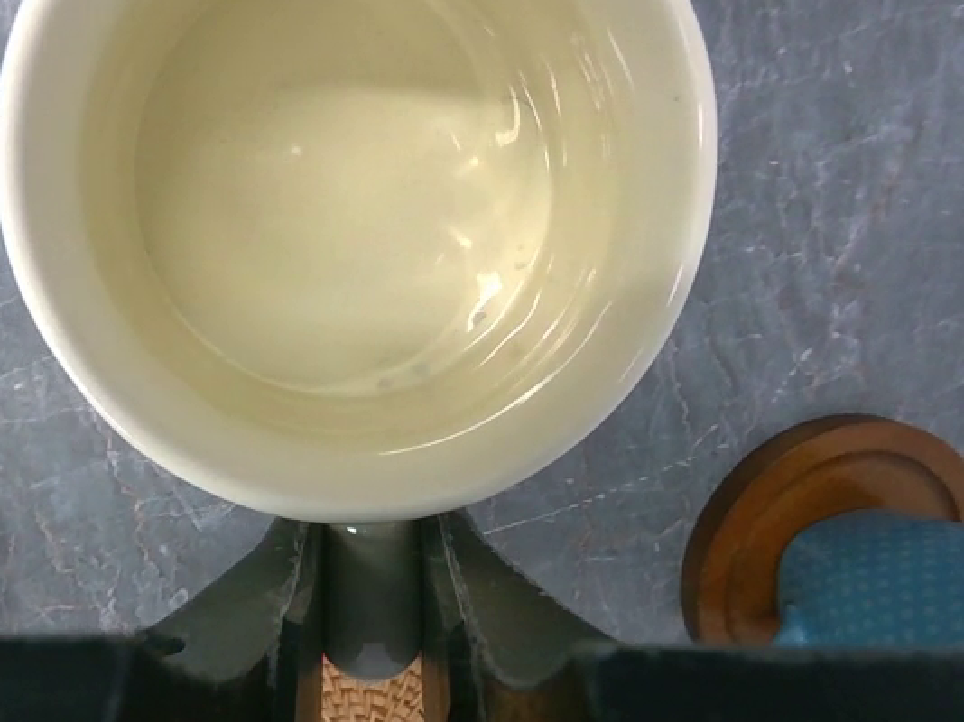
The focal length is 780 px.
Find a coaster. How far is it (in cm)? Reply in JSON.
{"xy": [849, 462], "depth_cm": 25.4}
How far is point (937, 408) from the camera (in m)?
0.266
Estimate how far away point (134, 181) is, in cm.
11.3
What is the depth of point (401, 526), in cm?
11.7
